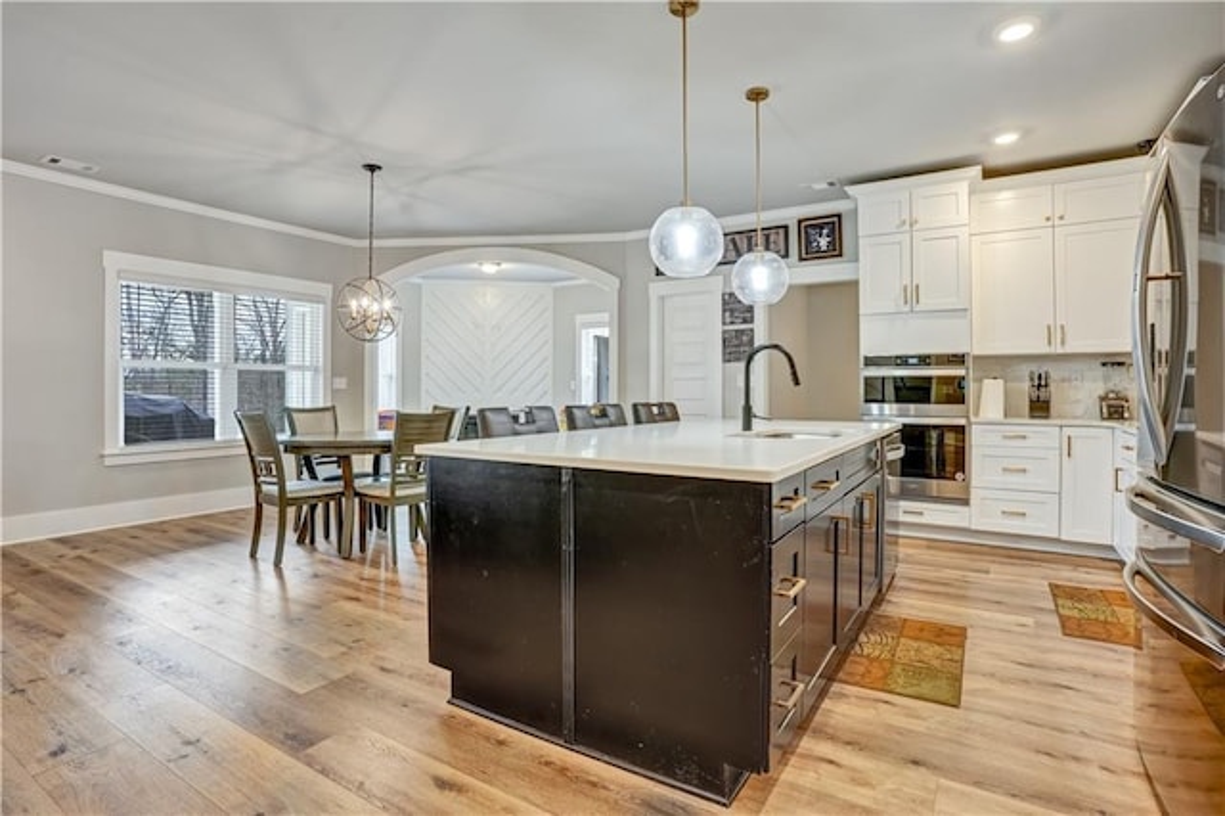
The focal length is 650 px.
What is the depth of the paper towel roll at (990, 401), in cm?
439.1
